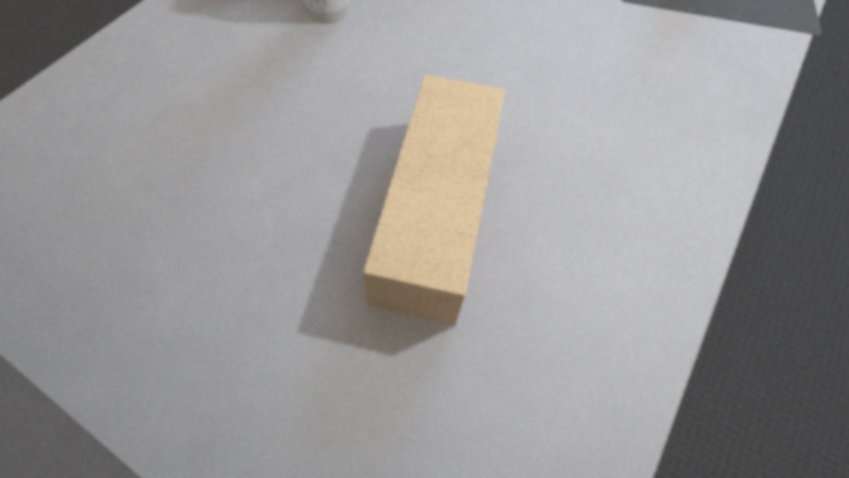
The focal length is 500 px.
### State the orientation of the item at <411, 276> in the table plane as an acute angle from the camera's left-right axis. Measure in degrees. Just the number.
78

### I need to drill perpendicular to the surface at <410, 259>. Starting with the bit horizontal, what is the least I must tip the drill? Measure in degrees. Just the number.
90

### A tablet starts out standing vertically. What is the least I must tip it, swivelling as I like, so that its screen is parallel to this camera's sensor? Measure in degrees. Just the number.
61

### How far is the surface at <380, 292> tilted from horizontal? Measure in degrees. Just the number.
90

